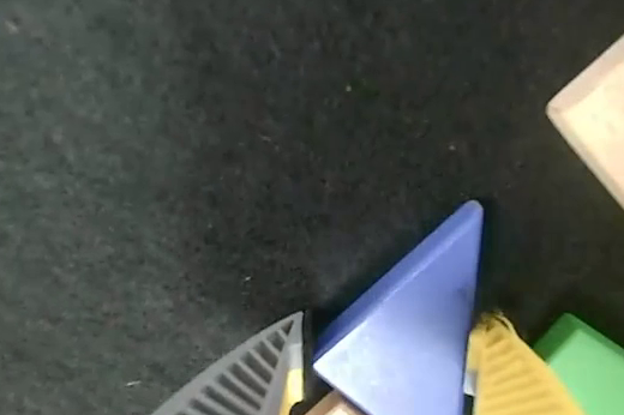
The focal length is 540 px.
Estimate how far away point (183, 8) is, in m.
0.089
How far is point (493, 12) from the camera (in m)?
0.088
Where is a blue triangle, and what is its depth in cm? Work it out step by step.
Pixel: (393, 352)
Edge pixels: (329, 326), (466, 340)
Size in the image = √((466 − 329)² + (340 − 326)²) = 138 px
True size ≈ 2.8 cm
Distance = focal length × true size ÷ size in the image = 540 × 2.8 ÷ 138 = 11.0 cm
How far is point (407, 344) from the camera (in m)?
0.110
